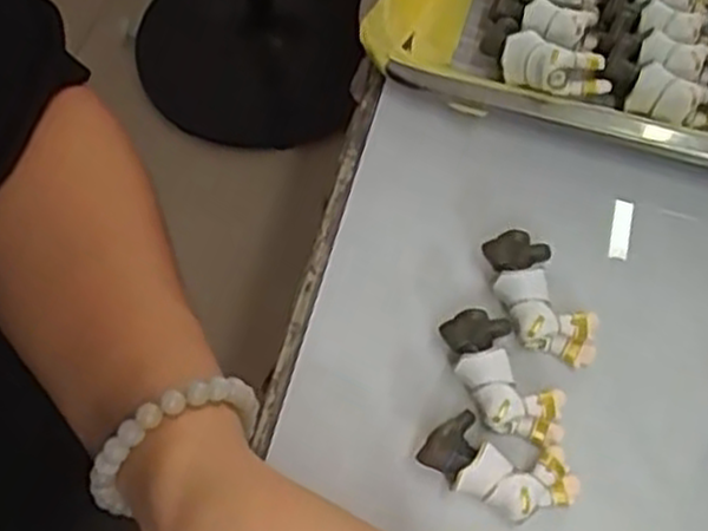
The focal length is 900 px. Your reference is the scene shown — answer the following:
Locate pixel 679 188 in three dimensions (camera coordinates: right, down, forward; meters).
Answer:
(0.130, -0.031, 0.359)

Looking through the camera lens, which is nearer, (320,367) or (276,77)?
(320,367)

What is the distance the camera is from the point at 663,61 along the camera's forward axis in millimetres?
354

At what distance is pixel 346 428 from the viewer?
313 millimetres

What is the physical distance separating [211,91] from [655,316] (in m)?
1.53

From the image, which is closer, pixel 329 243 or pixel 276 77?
pixel 329 243

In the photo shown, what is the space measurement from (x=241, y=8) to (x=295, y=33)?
0.12 meters

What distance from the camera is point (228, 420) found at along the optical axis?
27.5 cm

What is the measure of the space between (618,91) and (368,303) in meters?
0.13

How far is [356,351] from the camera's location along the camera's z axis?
0.33 m

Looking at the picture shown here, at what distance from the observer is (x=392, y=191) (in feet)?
1.21

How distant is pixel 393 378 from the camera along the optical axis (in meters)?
0.32

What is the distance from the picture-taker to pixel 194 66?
5.776ft

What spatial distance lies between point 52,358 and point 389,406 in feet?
0.38

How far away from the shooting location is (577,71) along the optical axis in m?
0.35

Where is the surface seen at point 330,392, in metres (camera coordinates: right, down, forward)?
(-0.008, 0.045, 0.320)

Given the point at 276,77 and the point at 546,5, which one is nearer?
the point at 546,5

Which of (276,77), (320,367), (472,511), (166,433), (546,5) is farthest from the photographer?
(276,77)

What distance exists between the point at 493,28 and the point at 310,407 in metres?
0.18

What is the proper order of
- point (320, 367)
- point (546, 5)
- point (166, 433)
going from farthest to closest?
1. point (546, 5)
2. point (320, 367)
3. point (166, 433)

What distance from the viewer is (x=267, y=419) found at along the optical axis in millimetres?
319

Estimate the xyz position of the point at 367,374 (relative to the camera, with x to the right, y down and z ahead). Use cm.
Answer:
(0.5, 3.9, 32.2)

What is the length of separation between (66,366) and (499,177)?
18.2cm
